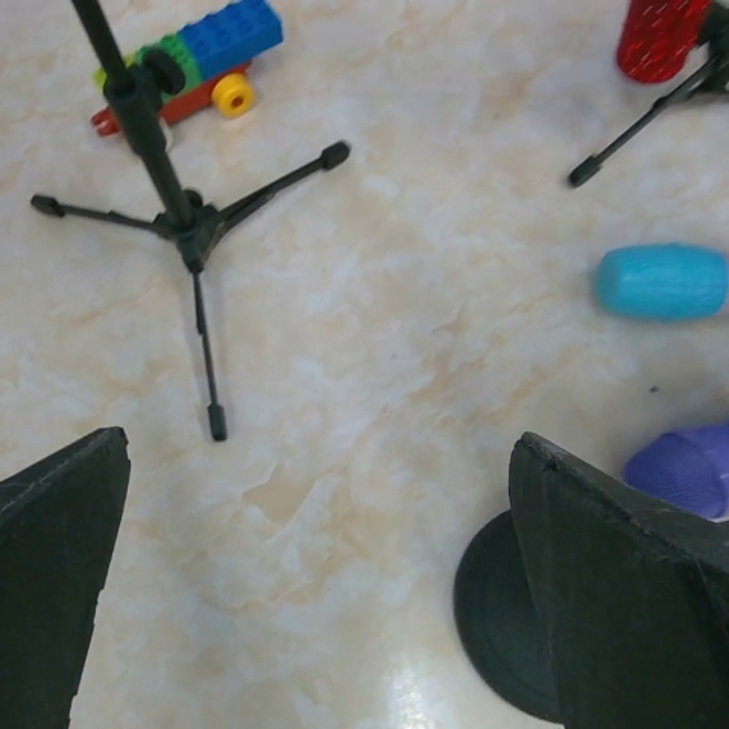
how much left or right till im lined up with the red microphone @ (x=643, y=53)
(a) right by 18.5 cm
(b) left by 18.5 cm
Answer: a
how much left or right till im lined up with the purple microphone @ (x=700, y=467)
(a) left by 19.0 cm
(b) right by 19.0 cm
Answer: b
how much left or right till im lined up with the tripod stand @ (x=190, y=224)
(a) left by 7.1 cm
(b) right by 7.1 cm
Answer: a
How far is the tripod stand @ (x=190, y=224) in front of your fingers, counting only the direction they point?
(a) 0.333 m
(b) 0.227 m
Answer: b
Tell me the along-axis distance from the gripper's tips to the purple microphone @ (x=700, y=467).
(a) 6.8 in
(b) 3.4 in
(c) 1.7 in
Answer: b
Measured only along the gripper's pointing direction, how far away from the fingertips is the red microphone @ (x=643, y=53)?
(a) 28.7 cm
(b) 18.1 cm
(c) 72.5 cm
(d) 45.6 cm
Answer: a
